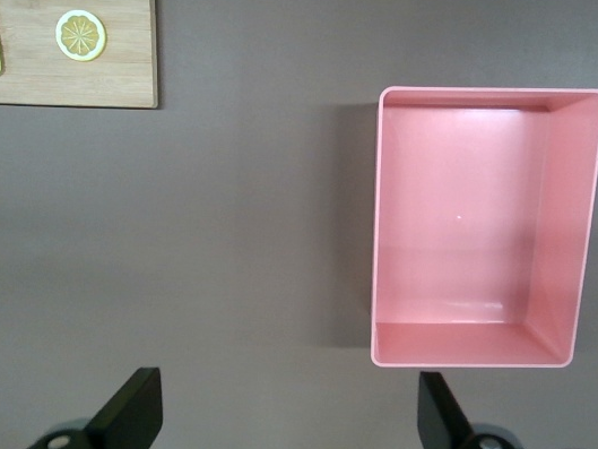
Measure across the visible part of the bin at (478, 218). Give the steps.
True size ≈ 25.0 cm
Opposite edges: (374, 225), (589, 230)
Size in the image = sqrt((589 - 374)^2 + (230 - 225)^2) = 215 px
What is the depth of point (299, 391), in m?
0.64
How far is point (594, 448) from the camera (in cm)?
64.8
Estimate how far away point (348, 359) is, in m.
0.62
